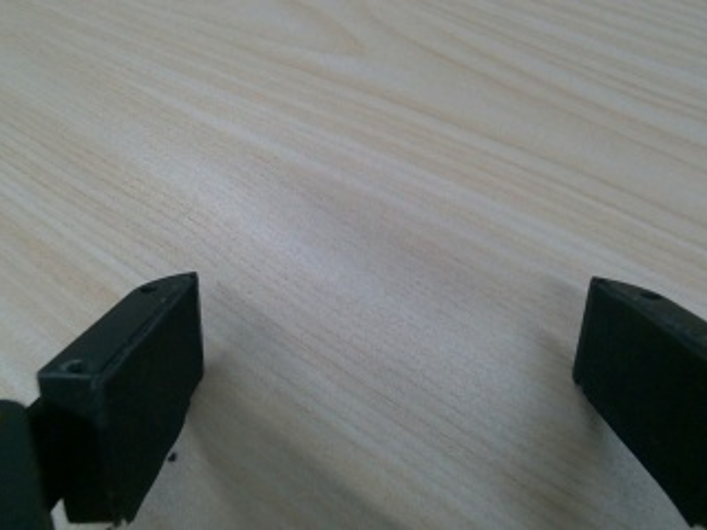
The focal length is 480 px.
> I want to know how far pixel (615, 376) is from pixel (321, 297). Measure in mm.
61
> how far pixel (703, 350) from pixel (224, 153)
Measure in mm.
115
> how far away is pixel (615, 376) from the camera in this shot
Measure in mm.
80
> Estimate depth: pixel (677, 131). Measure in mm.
140
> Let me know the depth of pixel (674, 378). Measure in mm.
67
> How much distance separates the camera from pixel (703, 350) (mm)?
64
